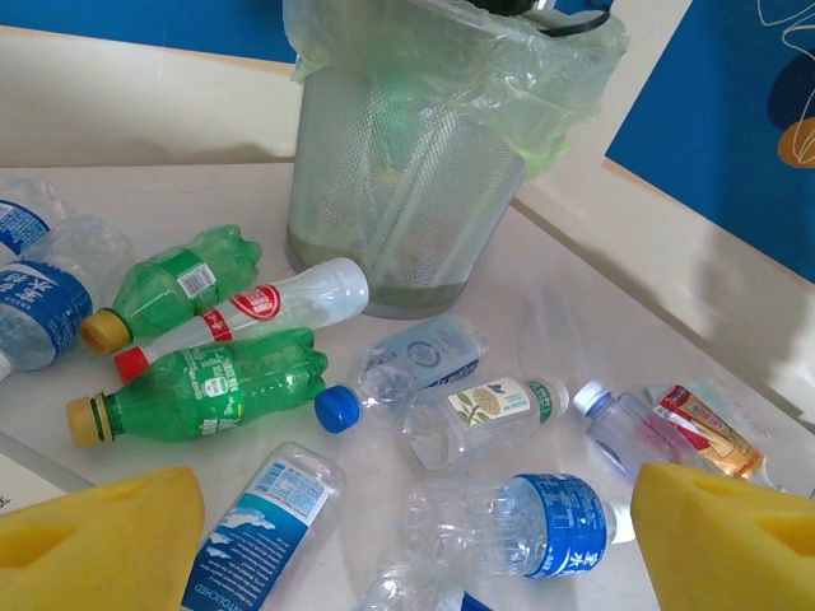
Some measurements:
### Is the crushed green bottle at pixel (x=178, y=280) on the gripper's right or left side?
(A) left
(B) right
A

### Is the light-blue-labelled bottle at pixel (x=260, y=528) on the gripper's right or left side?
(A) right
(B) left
B

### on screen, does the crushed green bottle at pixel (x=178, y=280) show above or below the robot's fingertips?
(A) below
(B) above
B

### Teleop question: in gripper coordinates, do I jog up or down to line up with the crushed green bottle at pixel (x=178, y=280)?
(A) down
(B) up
A

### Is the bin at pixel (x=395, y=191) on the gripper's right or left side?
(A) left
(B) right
A

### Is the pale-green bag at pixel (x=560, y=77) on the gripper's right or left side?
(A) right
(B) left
A

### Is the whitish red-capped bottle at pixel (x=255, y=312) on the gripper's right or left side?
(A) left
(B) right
A

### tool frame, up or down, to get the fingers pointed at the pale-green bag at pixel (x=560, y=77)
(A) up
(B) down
A

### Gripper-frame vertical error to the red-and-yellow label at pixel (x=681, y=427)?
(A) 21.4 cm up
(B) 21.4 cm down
B

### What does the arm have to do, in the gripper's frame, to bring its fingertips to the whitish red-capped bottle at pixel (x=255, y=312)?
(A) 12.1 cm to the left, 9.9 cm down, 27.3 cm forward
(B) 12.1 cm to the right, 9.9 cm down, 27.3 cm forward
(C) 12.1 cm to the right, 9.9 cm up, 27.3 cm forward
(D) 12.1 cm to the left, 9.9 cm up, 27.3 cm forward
A

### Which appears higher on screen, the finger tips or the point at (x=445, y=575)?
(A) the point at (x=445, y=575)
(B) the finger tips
B

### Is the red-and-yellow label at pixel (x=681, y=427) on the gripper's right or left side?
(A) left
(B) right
B

